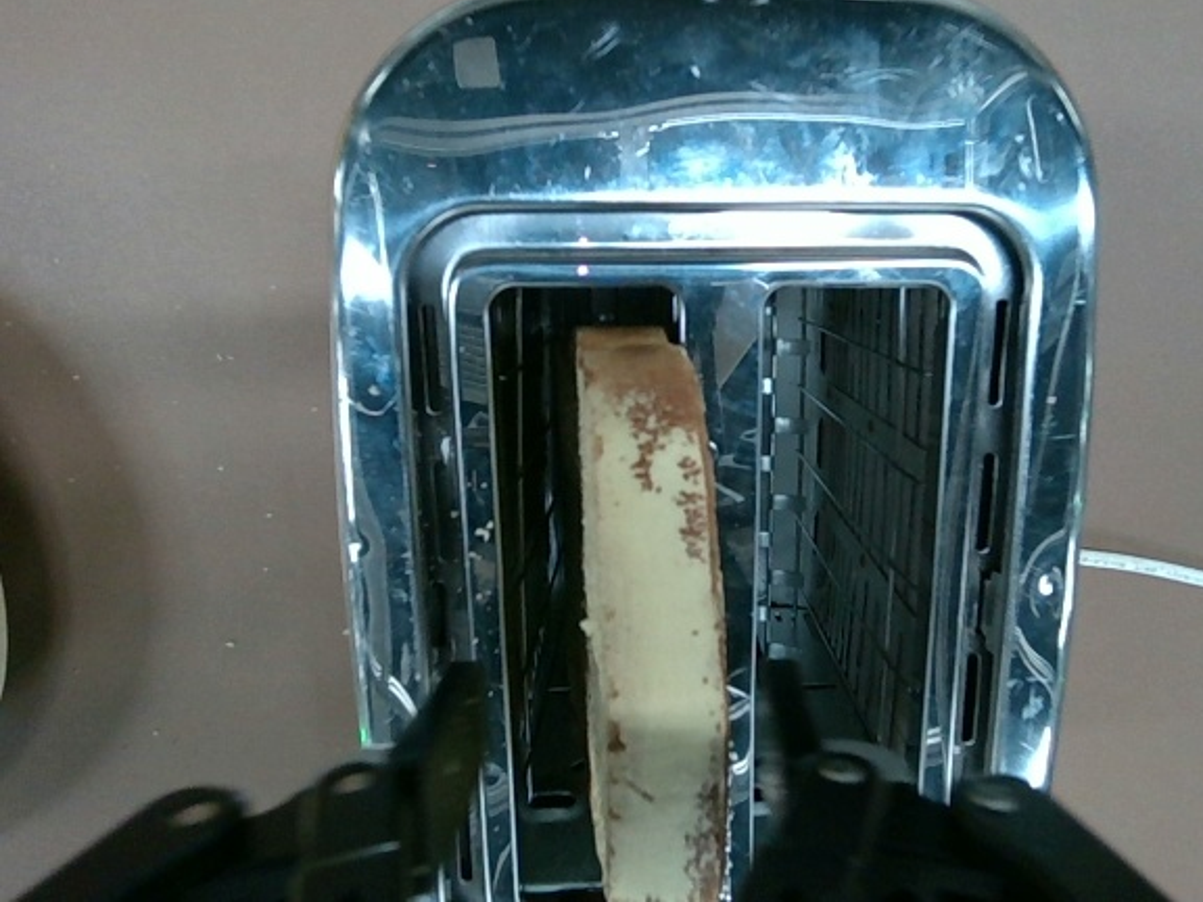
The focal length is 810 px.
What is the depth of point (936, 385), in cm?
16.7
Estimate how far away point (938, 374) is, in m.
0.165
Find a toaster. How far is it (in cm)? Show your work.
Pixel: (823, 180)
Edge pixels: (338, 445), (1086, 422)
Span in the image = sqrt((1086 - 338)^2 + (445 - 422)^2) = 748 px
True span ≈ 14.8 cm
Distance from the camera = focal length * true span / span in the image = 810 * 14.8 / 748 = 16.0 cm
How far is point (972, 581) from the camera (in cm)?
17.3
